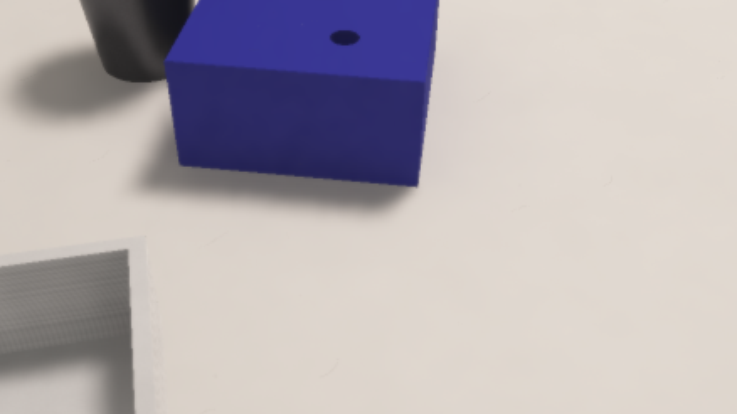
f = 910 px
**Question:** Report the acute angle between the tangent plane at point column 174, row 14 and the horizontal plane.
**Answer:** 83°

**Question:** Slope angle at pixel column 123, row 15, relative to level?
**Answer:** 83°

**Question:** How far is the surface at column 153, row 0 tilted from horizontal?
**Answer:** 83°

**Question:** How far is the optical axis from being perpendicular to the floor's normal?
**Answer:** 41°

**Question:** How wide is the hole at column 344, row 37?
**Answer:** 14 mm

